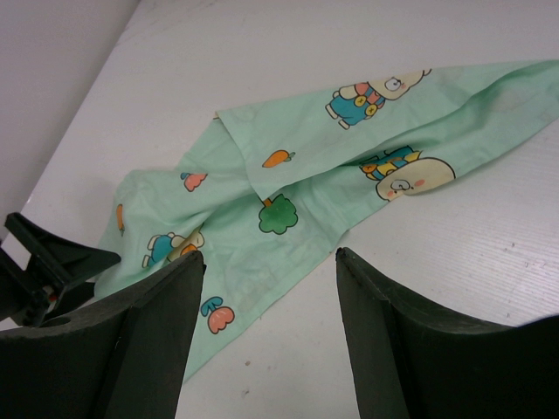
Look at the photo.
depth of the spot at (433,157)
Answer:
31.9 cm
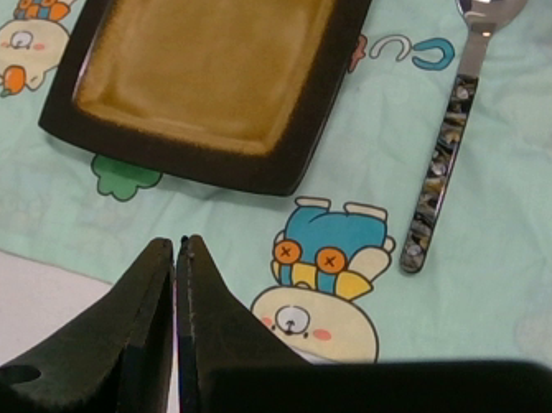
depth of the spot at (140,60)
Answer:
43.8 cm
